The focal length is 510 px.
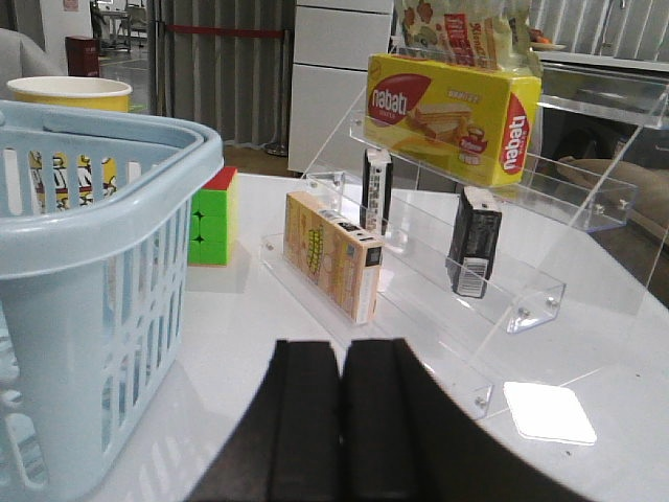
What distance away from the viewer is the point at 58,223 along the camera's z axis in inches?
7.79

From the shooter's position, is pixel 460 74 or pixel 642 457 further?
pixel 460 74

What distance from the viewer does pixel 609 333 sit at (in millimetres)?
522

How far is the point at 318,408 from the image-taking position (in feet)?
0.293

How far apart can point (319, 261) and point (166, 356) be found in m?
0.189

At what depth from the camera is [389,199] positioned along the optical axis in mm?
491

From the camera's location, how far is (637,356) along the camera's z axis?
48.7 cm

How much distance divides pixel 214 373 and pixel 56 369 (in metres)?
0.181

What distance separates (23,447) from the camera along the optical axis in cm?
26.7

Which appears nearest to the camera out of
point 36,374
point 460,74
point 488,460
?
point 488,460

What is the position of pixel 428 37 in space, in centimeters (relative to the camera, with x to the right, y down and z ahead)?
(9.8, -20.4, 52.4)

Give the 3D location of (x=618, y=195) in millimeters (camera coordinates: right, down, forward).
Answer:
(207, -31, 374)

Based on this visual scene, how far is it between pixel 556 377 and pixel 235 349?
10.91 inches

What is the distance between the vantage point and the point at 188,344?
0.443 m

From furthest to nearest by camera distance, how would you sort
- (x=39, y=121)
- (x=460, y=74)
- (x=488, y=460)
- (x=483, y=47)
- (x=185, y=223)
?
(x=483, y=47), (x=460, y=74), (x=39, y=121), (x=185, y=223), (x=488, y=460)

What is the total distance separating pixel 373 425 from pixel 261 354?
0.366 meters

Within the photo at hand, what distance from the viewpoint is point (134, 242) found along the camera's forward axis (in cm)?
22.6

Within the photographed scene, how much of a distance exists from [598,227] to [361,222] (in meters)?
0.213

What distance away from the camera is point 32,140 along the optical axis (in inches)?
15.34

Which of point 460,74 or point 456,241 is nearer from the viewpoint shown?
point 456,241

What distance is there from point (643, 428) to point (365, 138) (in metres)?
0.373

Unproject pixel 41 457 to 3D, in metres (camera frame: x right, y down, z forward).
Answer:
(-0.150, 0.113, 0.268)

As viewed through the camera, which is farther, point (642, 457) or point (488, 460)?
point (642, 457)
